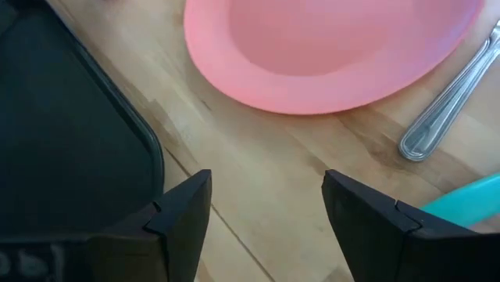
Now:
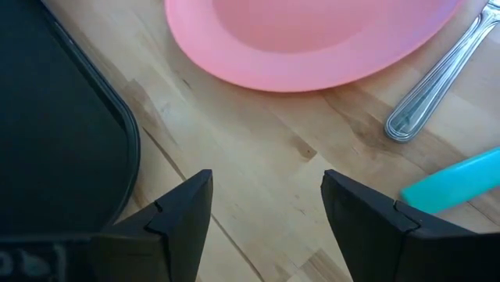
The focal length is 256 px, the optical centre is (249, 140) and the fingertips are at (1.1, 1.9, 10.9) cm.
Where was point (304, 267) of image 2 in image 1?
out of view
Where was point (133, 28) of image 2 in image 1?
[152, 51]
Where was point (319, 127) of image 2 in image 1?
[334, 146]
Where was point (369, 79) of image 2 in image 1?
[382, 101]
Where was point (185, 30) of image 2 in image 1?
[204, 54]
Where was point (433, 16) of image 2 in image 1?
[443, 40]
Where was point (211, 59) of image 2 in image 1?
[229, 82]
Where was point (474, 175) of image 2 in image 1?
[492, 195]
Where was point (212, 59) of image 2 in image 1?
[230, 82]
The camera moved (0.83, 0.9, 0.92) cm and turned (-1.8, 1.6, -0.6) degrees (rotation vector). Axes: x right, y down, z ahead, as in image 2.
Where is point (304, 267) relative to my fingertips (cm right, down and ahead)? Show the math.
In image 1: out of view, so can't triangulate
Depth ≈ 16.3 cm
Right of the camera ≈ 3.6 cm
Down from the camera ≈ 8.2 cm
From the fingertips = (right, down, depth) − fingertips = (3.6, 8.2, 16.3) − (1.1, 1.9, 10.9) = (2.5, 6.3, 5.4) cm
Is that point where the fingertips would close? no
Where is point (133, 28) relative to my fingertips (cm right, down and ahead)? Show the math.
In image 1: (152, 51)
Lens distortion: small
Without the rotation = (152, 51) rotated by (1.8, -1.6, 0.6) degrees = (144, 40)
Parallax in y = 40 − 28 = 12 px
Pixels from centre = 40 − 140 = -100 px
Depth = (focal length × move down − pixels from centre × move ahead) ÷ parallax = (256 × 0.9 − (-100) × 0.92) ÷ 12 = (230.4 − (-92)) ÷ 12 = 322.4 ÷ 12 = 26.9 cm
Right of the camera ≈ -12.3 cm
Down from the camera ≈ -11.8 cm
From the fingertips = (right, down, depth) − fingertips = (-12.3, -11.8, 26.9) − (1.1, 1.9, 10.9) = (-13.4, -13.7, 16.0) cm
Is that point where the fingertips would close? no
